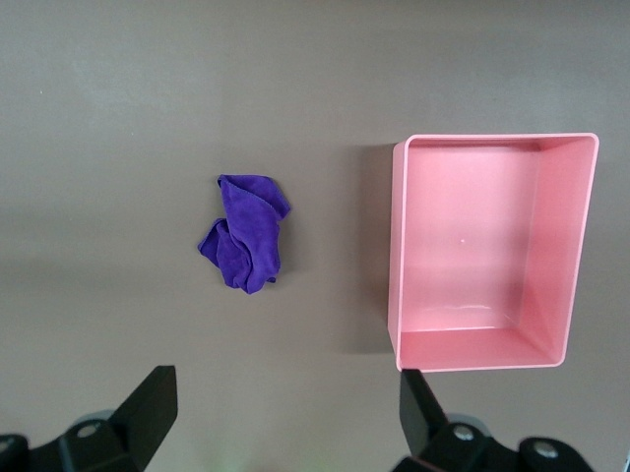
Under 20 centimetres from the camera, the surface at (561, 77)? (Y/N)
Answer: N
Next, the distance between the surface at (526, 425) and the pink bin at (397, 256). Roughly is fine. Don't use digits.
Answer: Forty-three centimetres
quick q: the pink bin at (397, 256) under 30 centimetres from the cam? (Y/N)
Answer: N
Is the surface at (200, 446) further away from the camera than the surface at (529, 140)? (Y/N)
Answer: Y
Need to know if the surface at (526, 425) is further from the camera than the surface at (329, 171). (Y/N)
Answer: Y
How far does the surface at (335, 441) lie from the point of view of this shot? Roughly is fine. Don't use digits.
Answer: Sixty-six centimetres
Estimate how far the surface at (561, 77) lies from the surface at (200, 446) in the physical scene. Roughly is fine. Don't use digits.
Answer: Eighty-one centimetres
